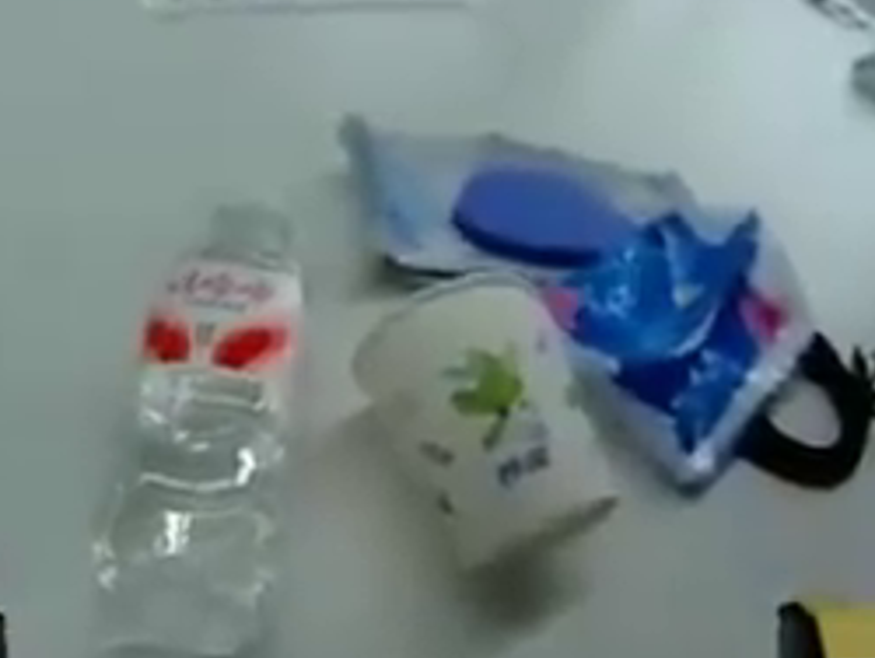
A robot must reject the incorrect claim about distance to the camera. Which does it reject: the blue disc is nearer or the bottle near x=183, y=540 is nearer?
the blue disc is nearer
If the robot must leave behind whichever item appears nearer the top of the photo, which of the bottle near x=183, y=540 or the blue disc does it take?
the bottle
If the blue disc were shoved straight toward the bottle near x=183, y=540, which way would it slide in the camera's view, left or right?
left
From which side of the photo should a sideways-moving cover start so that the bottle near x=183, y=540 stays visible longer than the blue disc, left or right?
right
If the image is read out row by row starting from the top, is the white paper cup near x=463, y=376 reached before the bottle near x=183, y=540?
yes
